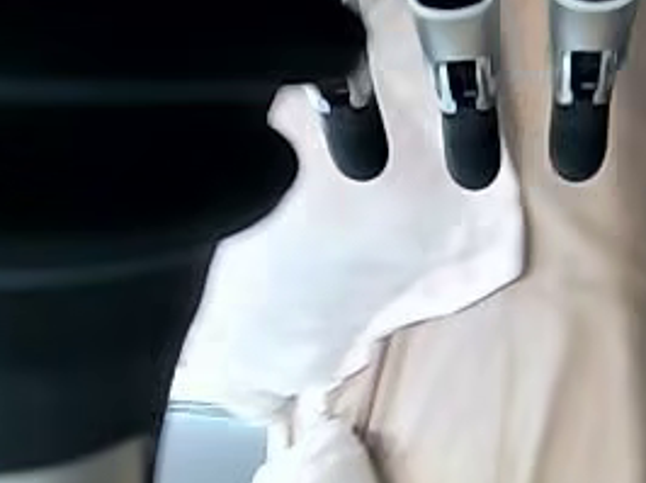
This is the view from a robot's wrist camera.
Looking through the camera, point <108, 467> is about 6.8 cm away.
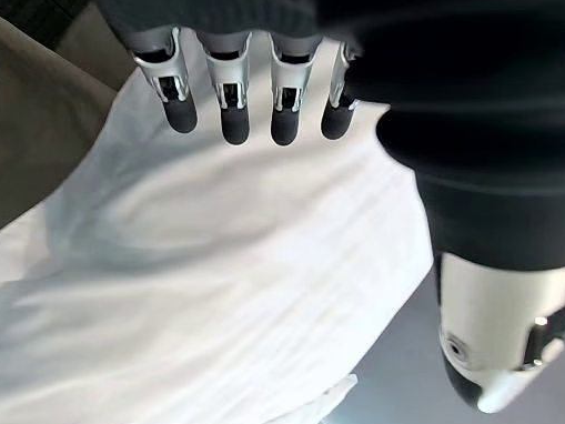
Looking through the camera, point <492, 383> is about 11.3 cm away.
